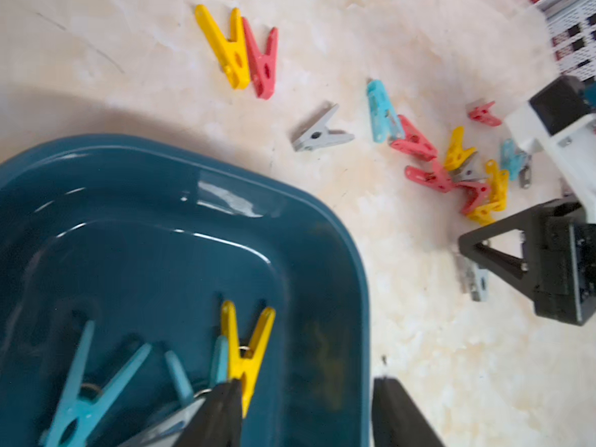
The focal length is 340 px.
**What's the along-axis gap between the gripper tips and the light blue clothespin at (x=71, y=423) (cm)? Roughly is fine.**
3 cm.

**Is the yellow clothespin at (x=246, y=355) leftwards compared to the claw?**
yes

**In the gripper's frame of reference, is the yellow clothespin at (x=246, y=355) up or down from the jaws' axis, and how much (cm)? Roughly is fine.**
Shift 7 cm down.

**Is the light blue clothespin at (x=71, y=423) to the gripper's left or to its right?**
The light blue clothespin at (x=71, y=423)? left.

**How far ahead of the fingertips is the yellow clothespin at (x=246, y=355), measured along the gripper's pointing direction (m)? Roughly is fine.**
Close to 0.07 m.

